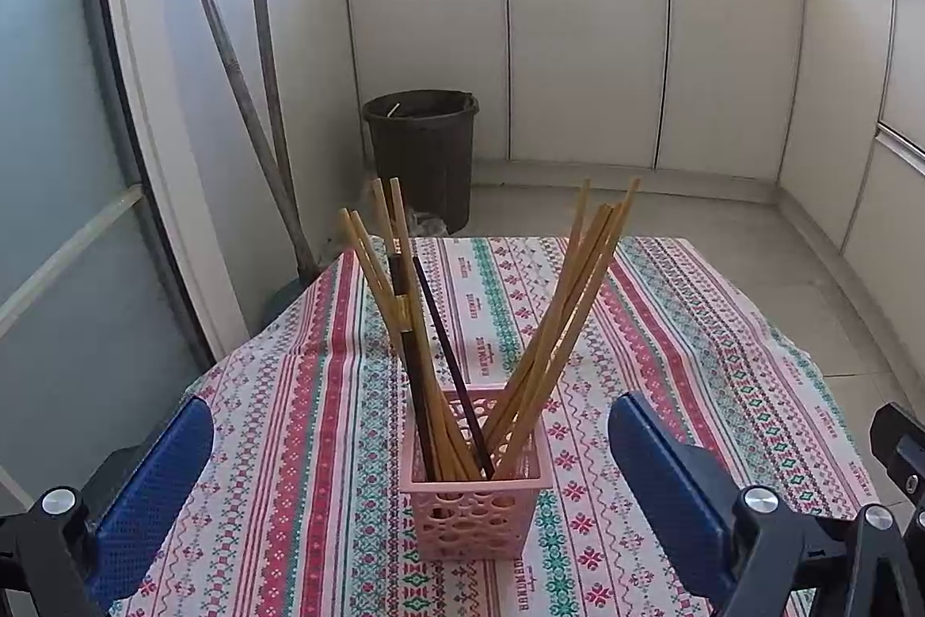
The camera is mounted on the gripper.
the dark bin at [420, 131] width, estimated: 21 cm
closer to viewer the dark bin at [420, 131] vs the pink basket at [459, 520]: The pink basket
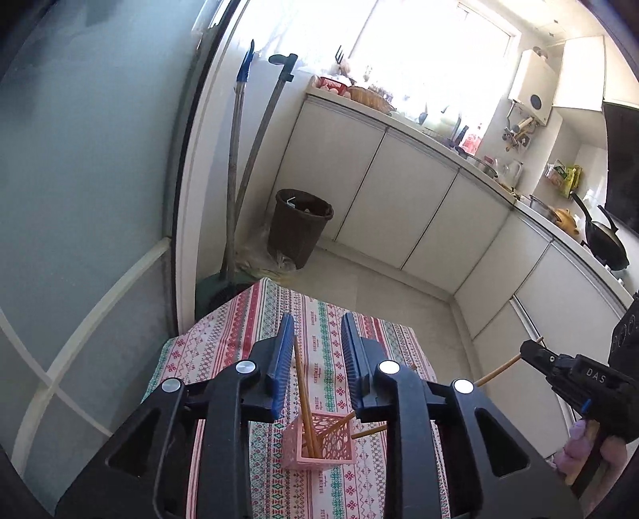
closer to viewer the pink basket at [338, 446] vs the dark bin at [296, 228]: The pink basket
